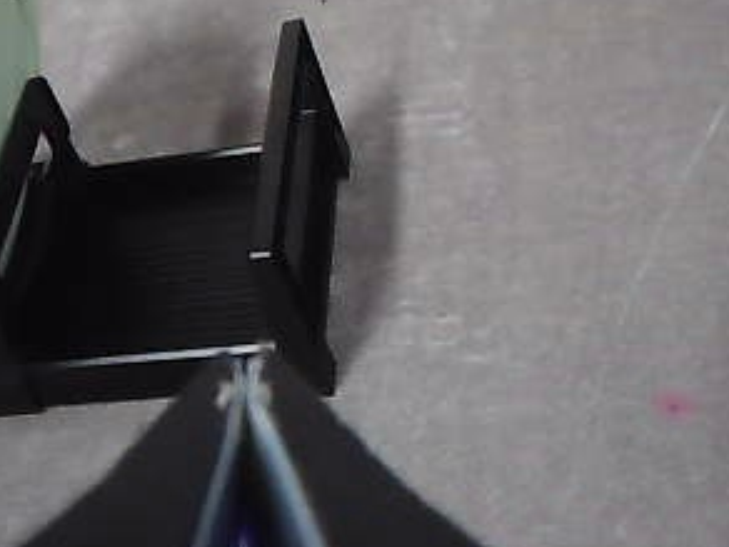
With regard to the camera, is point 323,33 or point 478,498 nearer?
point 478,498

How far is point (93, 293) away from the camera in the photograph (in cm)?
45.4

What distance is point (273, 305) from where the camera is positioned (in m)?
0.369

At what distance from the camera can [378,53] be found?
0.517m

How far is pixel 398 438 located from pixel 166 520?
0.304 m

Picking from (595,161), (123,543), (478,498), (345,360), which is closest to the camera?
(123,543)

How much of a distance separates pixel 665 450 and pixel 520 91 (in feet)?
0.573

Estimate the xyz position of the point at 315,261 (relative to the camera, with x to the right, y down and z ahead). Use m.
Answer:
(-0.018, -0.005, 0.420)

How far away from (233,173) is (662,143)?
0.563 feet

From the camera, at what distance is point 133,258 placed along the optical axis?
46.2 cm

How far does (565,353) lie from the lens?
0.397 metres

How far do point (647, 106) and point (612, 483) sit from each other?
164mm

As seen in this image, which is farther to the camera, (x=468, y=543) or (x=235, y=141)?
(x=235, y=141)

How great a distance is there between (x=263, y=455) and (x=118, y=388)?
32.4cm

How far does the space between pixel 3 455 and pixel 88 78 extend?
0.216m

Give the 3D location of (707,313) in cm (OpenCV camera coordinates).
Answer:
(11.3, 1.2, 39.3)

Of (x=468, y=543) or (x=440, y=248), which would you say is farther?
(x=440, y=248)

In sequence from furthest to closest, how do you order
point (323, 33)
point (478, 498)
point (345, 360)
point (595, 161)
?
point (323, 33), point (595, 161), point (345, 360), point (478, 498)

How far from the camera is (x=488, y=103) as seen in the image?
1.572 ft

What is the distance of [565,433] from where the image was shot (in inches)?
14.89

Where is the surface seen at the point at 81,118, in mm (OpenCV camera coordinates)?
(-139, -76, 539)

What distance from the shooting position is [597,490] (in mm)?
365

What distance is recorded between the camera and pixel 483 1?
52.2 cm
